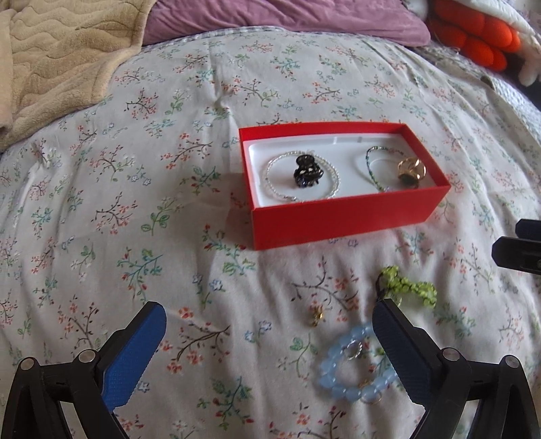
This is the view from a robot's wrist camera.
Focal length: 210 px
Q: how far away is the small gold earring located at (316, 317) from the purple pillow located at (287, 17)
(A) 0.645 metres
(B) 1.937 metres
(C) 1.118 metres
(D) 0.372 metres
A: A
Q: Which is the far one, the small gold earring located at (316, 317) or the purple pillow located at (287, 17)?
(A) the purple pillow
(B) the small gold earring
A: A
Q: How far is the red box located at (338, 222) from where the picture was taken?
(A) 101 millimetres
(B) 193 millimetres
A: B
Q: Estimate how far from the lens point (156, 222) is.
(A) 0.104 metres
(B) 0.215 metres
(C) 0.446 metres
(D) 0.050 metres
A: B
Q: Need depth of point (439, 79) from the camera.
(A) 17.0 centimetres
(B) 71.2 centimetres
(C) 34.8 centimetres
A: C
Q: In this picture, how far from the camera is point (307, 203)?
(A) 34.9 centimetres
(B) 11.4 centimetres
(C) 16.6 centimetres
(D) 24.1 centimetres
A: C
